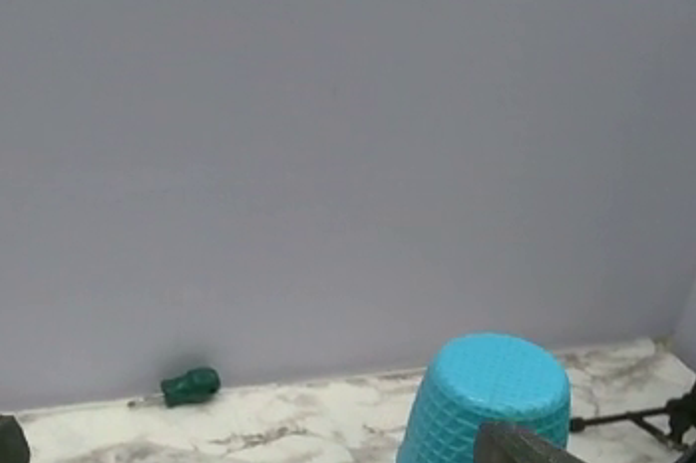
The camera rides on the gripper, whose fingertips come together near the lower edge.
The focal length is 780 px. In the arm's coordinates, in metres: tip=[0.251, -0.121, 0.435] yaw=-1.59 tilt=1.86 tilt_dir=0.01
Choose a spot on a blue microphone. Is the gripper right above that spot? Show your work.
Blue microphone: at (484, 378)
Going straight down, the gripper lands: below the picture
Gap right in the picture ≈ 0.058 m
Gap up in the picture ≈ 0.045 m
Picture right, in the arm's axes = (cos(yaw), sin(yaw)) = (cos(-1.59), sin(-1.59)) = (-0.019, -1.000)
Picture up, in the arm's axes = (-sin(yaw), cos(yaw)) = (1.000, -0.019)
Move = gap right · picture right + gap up · picture up = 0.058 · (-0.019, -1.000) + 0.045 · (1.000, -0.019) = (0.044, -0.059) m
Goal = tip + move = (0.251, -0.121) + (0.044, -0.059) = (0.295, -0.180) m
Distance to move = √(0.044² + (-0.059)²) = 0.074 m
Lined up (within 0.02 m)? 0.074 ≥ 0.02, so no
